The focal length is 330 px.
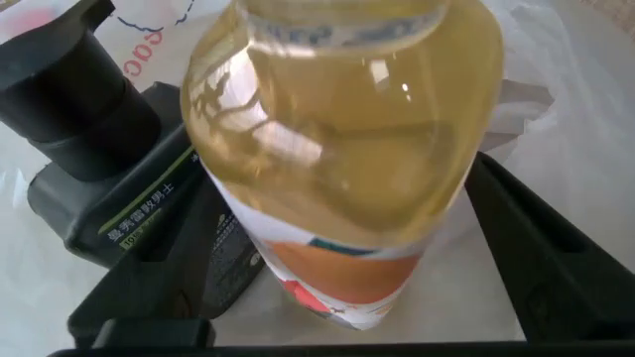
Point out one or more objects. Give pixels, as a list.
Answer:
- black pump bottle (99, 129)

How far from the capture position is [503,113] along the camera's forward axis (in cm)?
18.8

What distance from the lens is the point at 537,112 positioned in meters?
0.18

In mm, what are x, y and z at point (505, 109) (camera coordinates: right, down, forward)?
(111, -40, 188)

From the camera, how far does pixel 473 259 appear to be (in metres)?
0.15

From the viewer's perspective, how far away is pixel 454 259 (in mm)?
154

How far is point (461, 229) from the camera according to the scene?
15.8cm

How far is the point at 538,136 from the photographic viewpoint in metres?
0.17

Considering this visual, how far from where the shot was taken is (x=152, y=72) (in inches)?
7.82

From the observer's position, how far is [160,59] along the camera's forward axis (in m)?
0.20
